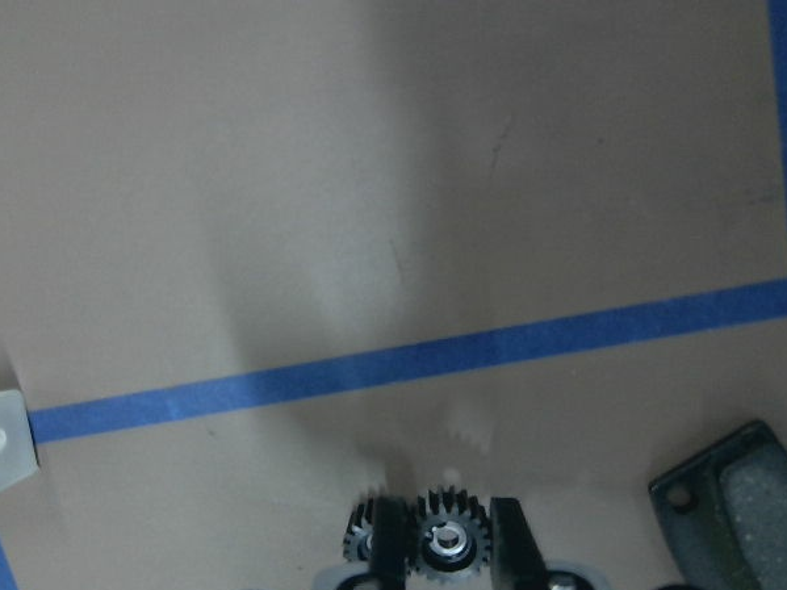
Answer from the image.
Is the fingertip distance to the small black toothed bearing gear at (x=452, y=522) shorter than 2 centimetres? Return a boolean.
True
